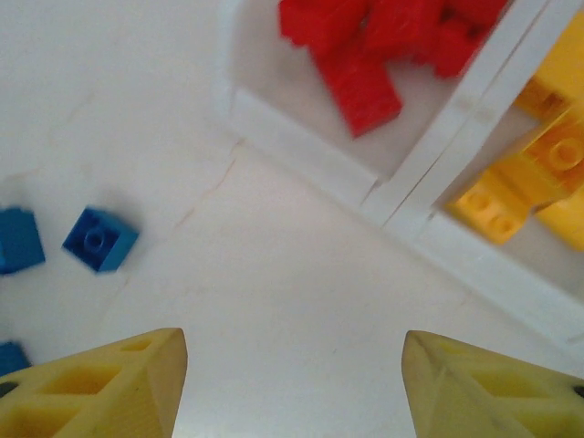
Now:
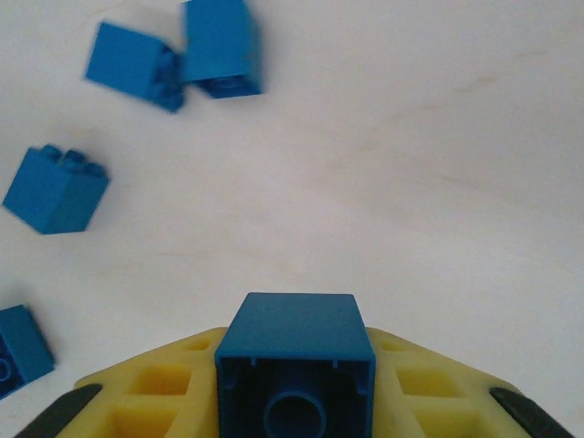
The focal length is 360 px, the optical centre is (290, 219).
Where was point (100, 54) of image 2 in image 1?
out of view
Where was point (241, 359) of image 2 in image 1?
on the gripper
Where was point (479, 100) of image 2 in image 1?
[188, 229]
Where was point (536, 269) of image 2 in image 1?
[260, 340]
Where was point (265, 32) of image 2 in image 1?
[36, 217]
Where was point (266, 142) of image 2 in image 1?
[56, 298]
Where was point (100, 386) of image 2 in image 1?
on the gripper
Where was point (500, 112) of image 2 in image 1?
[203, 234]
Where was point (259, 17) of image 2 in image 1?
[29, 207]
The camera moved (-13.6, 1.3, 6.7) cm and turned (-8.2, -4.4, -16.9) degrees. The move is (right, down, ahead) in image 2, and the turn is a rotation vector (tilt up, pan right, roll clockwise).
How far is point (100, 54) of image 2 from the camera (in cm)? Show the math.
Match in image 1: out of view, so can't triangulate
Depth: about 18.2 cm
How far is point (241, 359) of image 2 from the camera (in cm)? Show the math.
Match in image 1: it moves with the camera, so can't triangulate
Depth: about 7.3 cm
